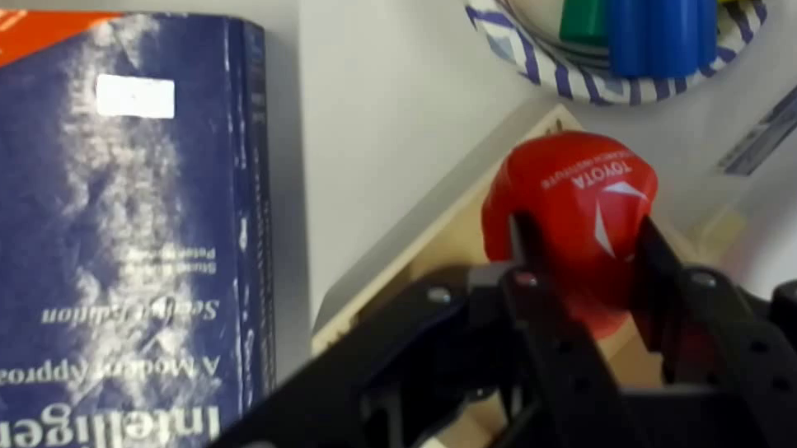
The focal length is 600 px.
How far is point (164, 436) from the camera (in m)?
0.237
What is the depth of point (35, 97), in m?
0.218
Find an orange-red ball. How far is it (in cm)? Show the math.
Location: (569, 195)
Edge pixels: (503, 163), (630, 256)
Span in the image = sqrt((630 - 503)^2 + (256 - 163)^2) = 157 px
Physical span ≈ 4.2 cm
Distance = focal length * physical span / span in the image = 600 * 4.2 / 157 = 16.1 cm
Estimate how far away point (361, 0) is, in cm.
26.6
